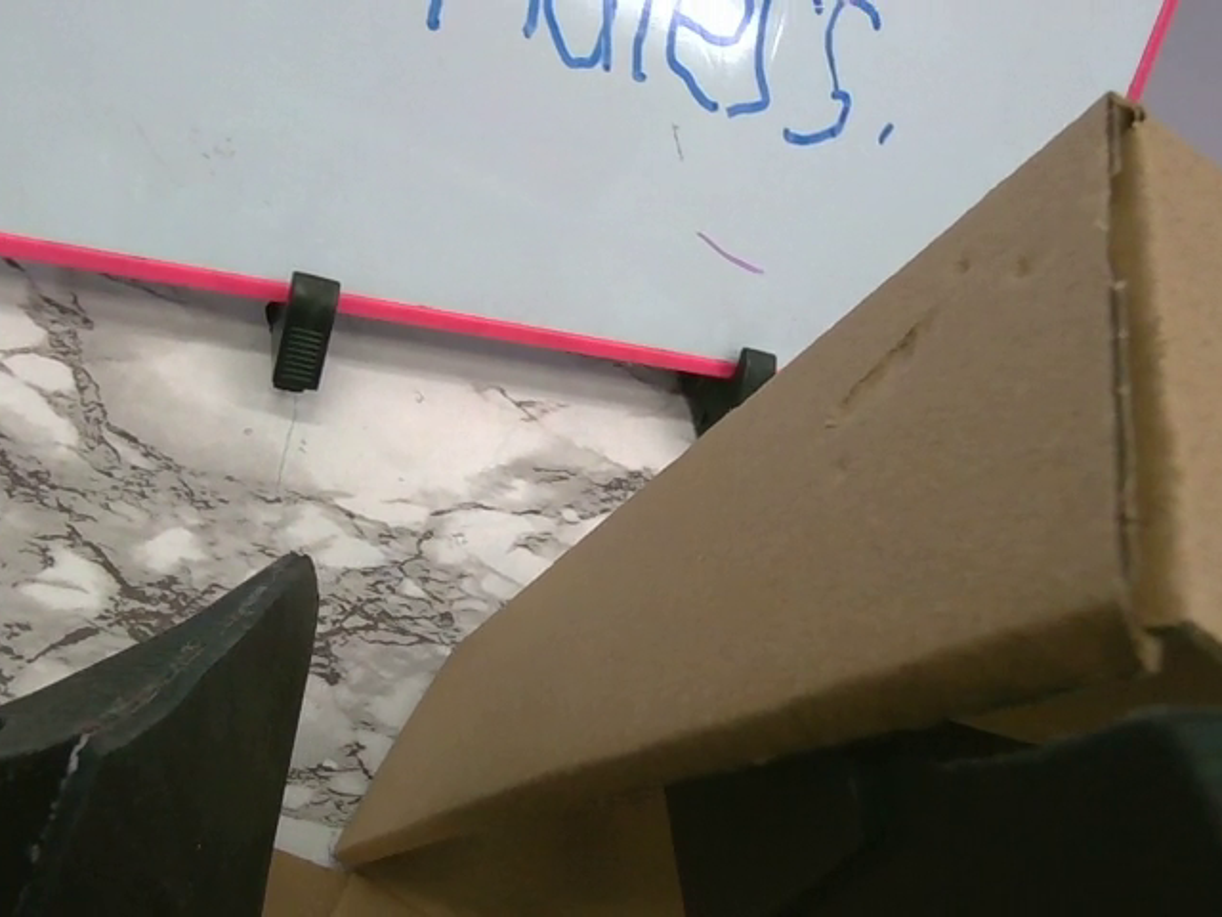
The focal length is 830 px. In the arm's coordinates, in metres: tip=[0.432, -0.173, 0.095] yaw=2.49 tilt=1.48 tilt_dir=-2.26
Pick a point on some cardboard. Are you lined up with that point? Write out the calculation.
Cardboard: at (745, 610)
Where the gripper would land if it went straight down: (363, 705)
Gap right in the image: about 0.010 m
Gap up in the image: about -0.030 m (as if seen from straight overhead; perspective puts the point's pixel above the landing spot)
Image right, in the arm's axes = (cos(yaw), sin(yaw)) = (cos(2.49), sin(2.49)) = (-0.795, 0.606)
Image up, in the arm's axes = (-sin(yaw), cos(yaw)) = (-0.606, -0.795)
Move = gap right * image right + gap up * image up = 0.010 * (-0.795, 0.606) + (-0.030) * (-0.606, -0.795) = (0.010, 0.030) m
New position = tip + move = (0.432, -0.173) + (0.010, 0.030) = (0.442, -0.143) m
Length of the move = sqrt(0.010^2 + 0.030^2) = 0.032 m
Lined up (within 0.02 m)? 0.032 >= 0.02, so no
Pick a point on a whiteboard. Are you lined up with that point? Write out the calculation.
Whiteboard: at (632, 180)
Where the gripper would land if it went straight down: (363, 705)
Gap right in the image: about 0.052 m
Gap up in the image: about 0.148 m
Image right, in the arm's axes = (cos(yaw), sin(yaw)) = (cos(2.49), sin(2.49)) = (-0.795, 0.606)
Image up, in the arm's axes = (-sin(yaw), cos(yaw)) = (-0.606, -0.795)
Move = gap right * image right + gap up * image up = 0.052 * (-0.795, 0.606) + 0.148 * (-0.606, -0.795) = (-0.131, -0.086) m
New position = tip + move = (0.432, -0.173) + (-0.131, -0.086) = (0.301, -0.259) m
Length of the move = sqrt((-0.131)^2 + (-0.086)^2) = 0.157 m
Lined up (within 0.02 m)? 0.157 >= 0.02, so no
